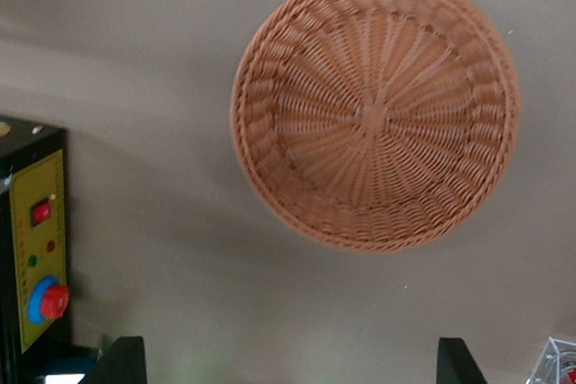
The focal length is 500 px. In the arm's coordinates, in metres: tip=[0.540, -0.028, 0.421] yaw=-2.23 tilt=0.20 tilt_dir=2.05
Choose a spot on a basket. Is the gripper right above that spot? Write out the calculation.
Basket: at (376, 109)
Spot straight below the gripper: (350, 106)
Gap right in the picture ≈ 0.029 m
Gap up in the picture ≈ -0.003 m
Picture right, in the arm's axes = (cos(yaw), sin(yaw)) = (cos(-2.23), sin(-2.23)) = (-0.612, -0.790)
Picture up, in the arm's axes = (-sin(yaw), cos(yaw)) = (0.790, -0.612)
Move = gap right × picture right + gap up × picture up = 0.029 × (-0.612, -0.790) + (-0.003) × (0.790, -0.612) = (-0.020, -0.021) m
Target = tip + move = (0.540, -0.028) + (-0.020, -0.021) = (0.520, -0.049) m
Length of the move = √((-0.020)² + (-0.021)²) = 0.029 m
Lined up (within 0.02 m)? 0.029 ≥ 0.02, so no
